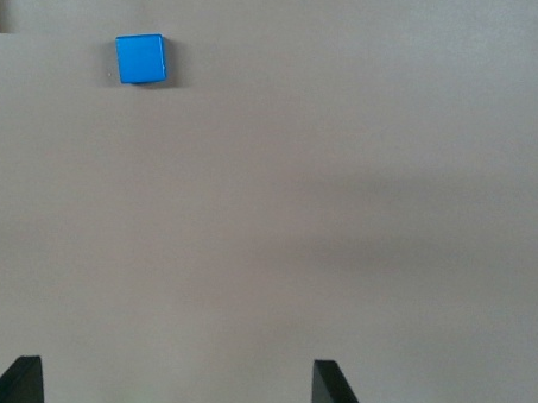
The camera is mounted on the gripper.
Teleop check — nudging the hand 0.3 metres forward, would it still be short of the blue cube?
Yes
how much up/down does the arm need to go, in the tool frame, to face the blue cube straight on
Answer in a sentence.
In the gripper frame, the vertical correction needed to align with the blue cube is 0.176 metres up.
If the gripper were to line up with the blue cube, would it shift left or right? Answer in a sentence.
The blue cube lies to the gripper's left.
